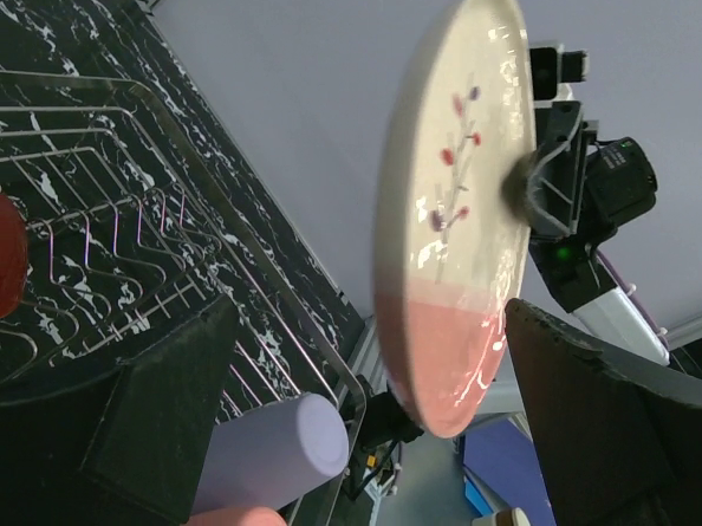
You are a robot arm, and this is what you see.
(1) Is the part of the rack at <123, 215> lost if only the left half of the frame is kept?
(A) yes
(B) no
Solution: (B) no
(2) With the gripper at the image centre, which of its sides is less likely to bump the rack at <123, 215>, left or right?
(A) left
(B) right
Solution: (B) right
